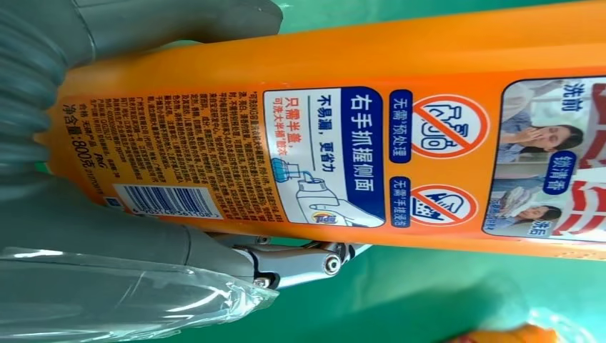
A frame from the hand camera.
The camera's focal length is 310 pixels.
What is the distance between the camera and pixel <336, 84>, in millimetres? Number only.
74
